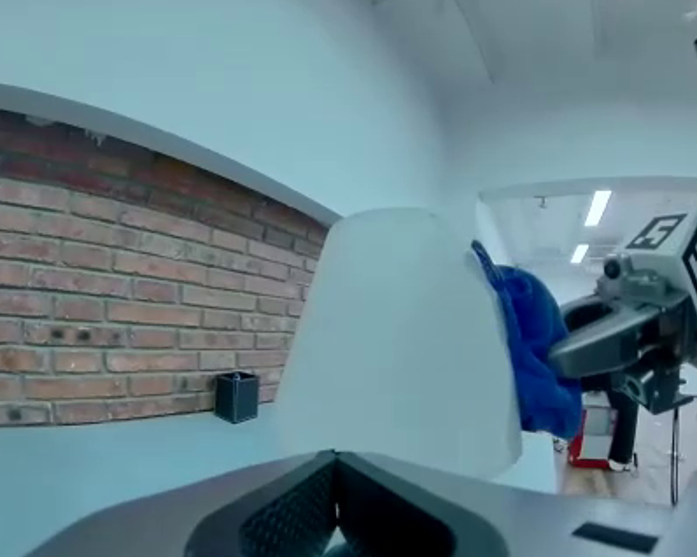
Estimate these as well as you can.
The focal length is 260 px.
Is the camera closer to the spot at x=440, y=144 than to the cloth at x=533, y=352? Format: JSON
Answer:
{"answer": false}
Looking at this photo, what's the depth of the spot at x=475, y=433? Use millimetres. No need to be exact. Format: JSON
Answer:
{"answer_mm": 131}
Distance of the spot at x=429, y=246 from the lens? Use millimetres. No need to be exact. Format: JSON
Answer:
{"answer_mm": 177}
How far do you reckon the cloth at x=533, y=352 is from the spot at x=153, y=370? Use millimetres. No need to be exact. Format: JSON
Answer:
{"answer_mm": 753}
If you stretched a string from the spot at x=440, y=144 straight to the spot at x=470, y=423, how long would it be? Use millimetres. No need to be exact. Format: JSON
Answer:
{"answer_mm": 2268}
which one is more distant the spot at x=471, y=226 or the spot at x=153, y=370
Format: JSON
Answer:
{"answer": "spot at x=471, y=226"}
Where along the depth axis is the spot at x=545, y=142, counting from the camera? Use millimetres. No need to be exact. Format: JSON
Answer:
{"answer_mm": 1741}
